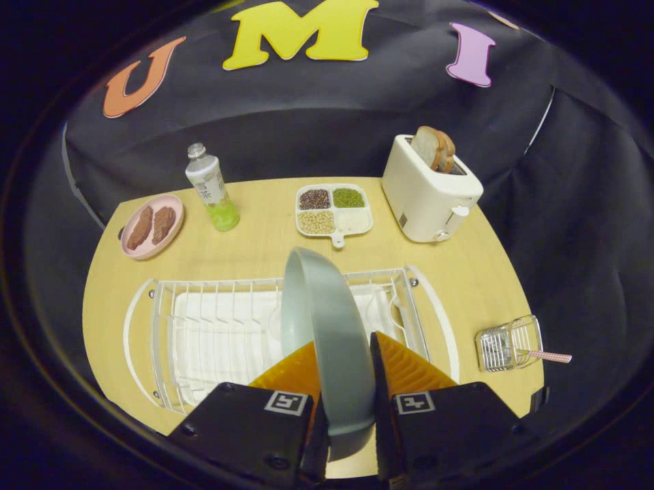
I want to know how far the spot at pixel (366,222) is from the camera. (Unit: mm) Approximately 457 millimeters
Give the pixel coordinates of the round wooden table. (253,235)
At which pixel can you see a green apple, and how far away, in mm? Not in frame
Estimate the camera's range to the grey-green plate. (Unit: mm) Approximately 98 millimeters
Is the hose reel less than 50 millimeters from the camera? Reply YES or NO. Can't see any hose reel
At which pixel can you see the bottle, and how far away, in mm? (212,187), 336 millimeters
